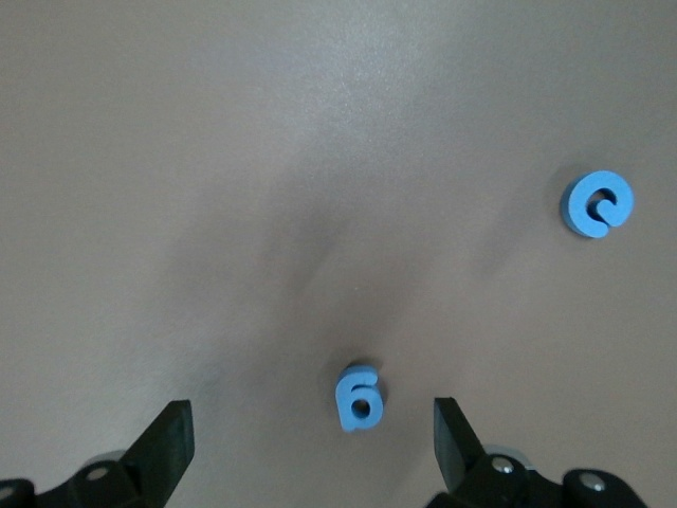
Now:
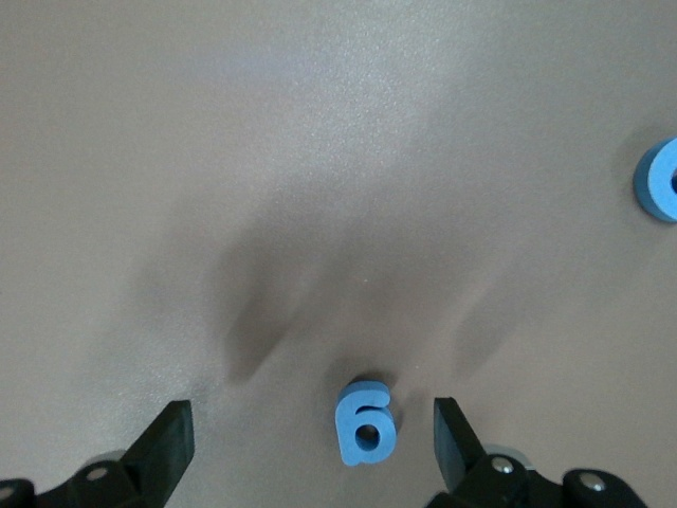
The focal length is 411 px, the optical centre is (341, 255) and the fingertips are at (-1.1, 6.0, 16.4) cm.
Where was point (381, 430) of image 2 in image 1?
[371, 403]
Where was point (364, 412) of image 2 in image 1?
[357, 389]
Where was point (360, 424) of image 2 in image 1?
[354, 399]
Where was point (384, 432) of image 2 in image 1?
[374, 404]
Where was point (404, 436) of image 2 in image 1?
[389, 407]
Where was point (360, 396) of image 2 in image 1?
[354, 377]
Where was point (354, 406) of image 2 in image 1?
[350, 385]
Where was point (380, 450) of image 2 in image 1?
[371, 418]
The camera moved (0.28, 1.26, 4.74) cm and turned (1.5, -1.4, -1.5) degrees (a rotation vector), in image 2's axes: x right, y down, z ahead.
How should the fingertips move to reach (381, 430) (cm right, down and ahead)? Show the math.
In image 1: (371, 403)
Lens distortion: small
Without the rotation = (371, 403) rotated by (-1.5, 1.4, 1.5) degrees = (377, 416)
Shift in y = 416 - 430 = -14 px
Pixels from centre = 416 - 255 = 161 px
Depth = (focal length * move down - pixels from centre * move ahead) / shift = (411 * 1.26 - 161 * 4.74) / (-14) = (517.86 - 763.14) / (-14) = -245.28 / (-14) = 17.5 cm
Right of the camera = (x - centre x) * depth / focal length = (381 - 341) * 17.5 / 411 = 1.7 cm
Down from the camera = (y - centre y) * depth / focal length = (430 - 255) * 17.5 / 411 = 7.5 cm
Offset = (right, down, depth) - fingertips = (1.7, 7.5, 17.5) - (-1.1, 6.0, 16.4) = (2.8, 1.5, 1.1) cm
Between the fingers? maybe
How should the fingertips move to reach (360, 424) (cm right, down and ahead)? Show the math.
In image 1: (354, 399)
Lens distortion: small, but the point shifts too little to triangulate reliably
Depth by eye ~ 16.8 cm
Right of the camera = (x - centre x) * depth / focal length = (360 - 341) * 16.8 / 411 = 0.8 cm
Down from the camera = (y - centre y) * depth / focal length = (424 - 255) * 16.8 / 411 = 6.9 cm
Offset = (right, down, depth) - fingertips = (0.8, 6.9, 16.8) - (-1.1, 6.0, 16.4) = (1.9, 0.9, 0.4) cm
Between the fingers? maybe
